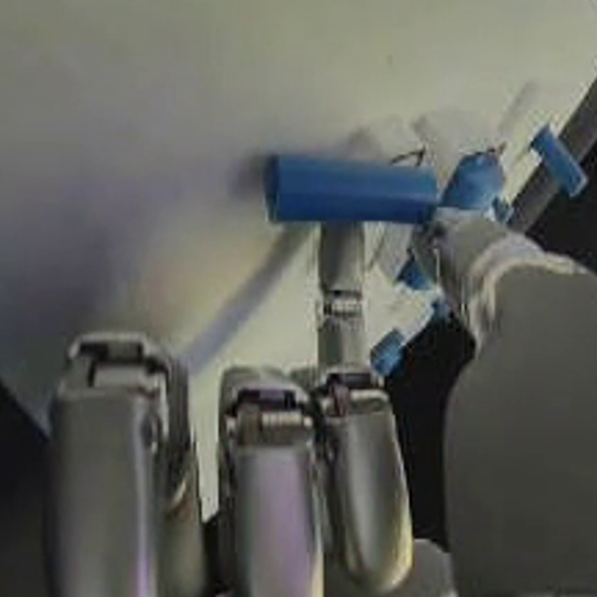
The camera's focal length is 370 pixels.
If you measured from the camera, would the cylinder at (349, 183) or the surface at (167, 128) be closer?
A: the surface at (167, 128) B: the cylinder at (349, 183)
A

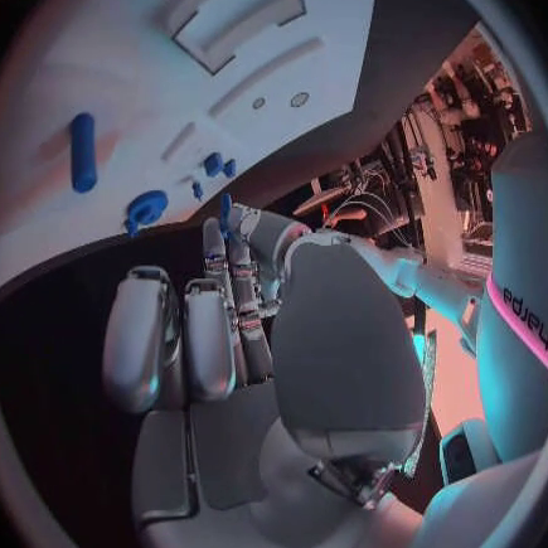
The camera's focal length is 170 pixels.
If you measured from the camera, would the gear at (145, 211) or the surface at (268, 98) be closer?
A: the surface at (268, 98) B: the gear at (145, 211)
A

